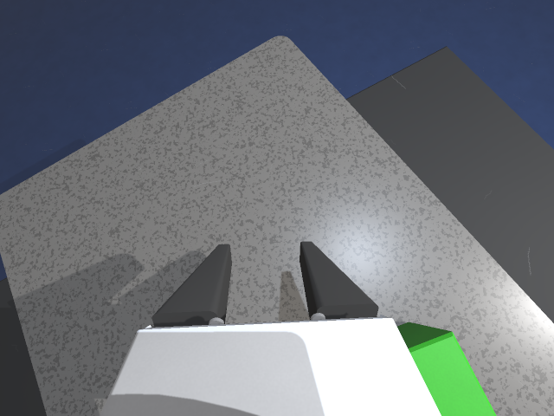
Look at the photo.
Q: What's the z-distance of the surface at (x=49, y=191) from the camera? [millimeters]
A: 232
Q: From where this photo was taken, how far away is the surface at (x=420, y=20)? [millimeters]
A: 1025
Q: How distant is the surface at (x=196, y=13) from the surface at (x=126, y=42)? [millimeters]
A: 305
Q: What depth would a depth sensor at the camera report for the surface at (x=442, y=200)? [millimeters]
A: 200
